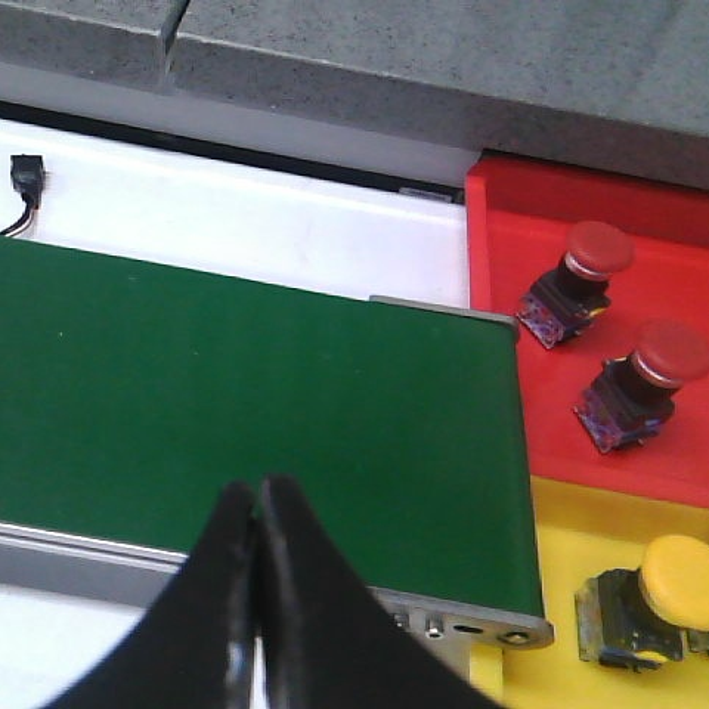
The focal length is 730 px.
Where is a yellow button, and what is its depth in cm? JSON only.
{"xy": [683, 575], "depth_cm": 29.1}
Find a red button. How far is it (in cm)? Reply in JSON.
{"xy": [598, 244], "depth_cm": 40.6}
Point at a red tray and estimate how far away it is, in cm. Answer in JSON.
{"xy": [526, 203], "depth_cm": 52.2}
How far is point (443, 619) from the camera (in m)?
0.286
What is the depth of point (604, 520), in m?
0.376
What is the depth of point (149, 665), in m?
0.067
